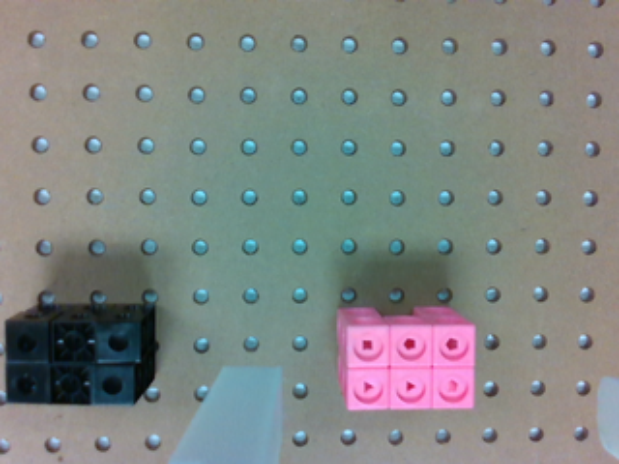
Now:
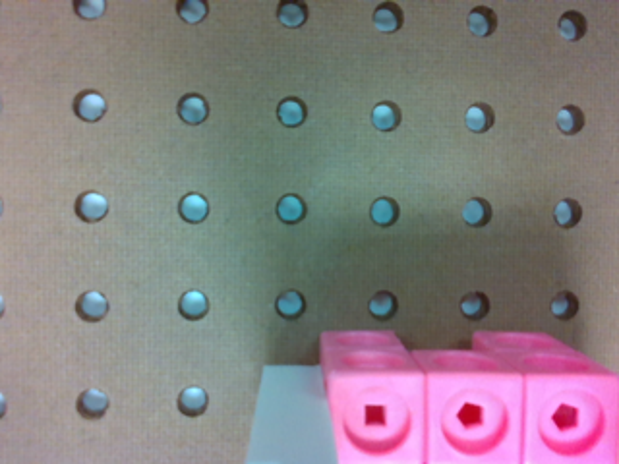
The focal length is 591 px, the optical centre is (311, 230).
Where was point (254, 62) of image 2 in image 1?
[330, 173]
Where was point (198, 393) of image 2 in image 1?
[302, 339]
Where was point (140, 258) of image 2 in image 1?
[273, 272]
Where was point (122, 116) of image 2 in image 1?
[265, 202]
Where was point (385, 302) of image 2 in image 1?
[397, 293]
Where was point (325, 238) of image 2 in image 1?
[366, 261]
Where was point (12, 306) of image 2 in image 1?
[212, 296]
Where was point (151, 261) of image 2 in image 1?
[279, 274]
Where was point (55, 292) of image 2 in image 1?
[233, 289]
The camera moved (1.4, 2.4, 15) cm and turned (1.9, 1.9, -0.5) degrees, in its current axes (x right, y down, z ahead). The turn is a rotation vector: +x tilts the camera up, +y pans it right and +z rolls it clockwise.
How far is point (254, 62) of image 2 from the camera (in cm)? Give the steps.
Match in image 1: (330, 173)
Lens distortion: small
With the camera's turn undone = (330, 173) rotated by (-1.9, -1.9, 0.5) degrees = (311, 193)
Parallax in y = 193 - 62 = 131 px
Pixels from centre = 193 - 230 = -37 px
Depth = (focal length * move down - pixels from centre * move ahead) / parallax = (591 * 2.4 - (-37) * 15) / 131 = (1418.4 - (-555)) / 131 = 1973.4 / 131 = 15.1 cm
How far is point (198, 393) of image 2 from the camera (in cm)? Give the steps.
Match in image 1: (302, 339)
Lens distortion: small
With the camera's turn undone = (302, 339) rotated by (-1.9, -1.9, 0.5) degrees = (281, 359)
Parallax in x = 281 - 198 = 83 px
Pixels from centre = 281 - 311 = -30 px
Depth = (focal length * move right - pixels from centre * move ahead) / parallax = (591 * 1.4 - (-30) * 15) / 83 = (827.4 - (-450)) / 83 = 1277.4 / 83 = 15.4 cm
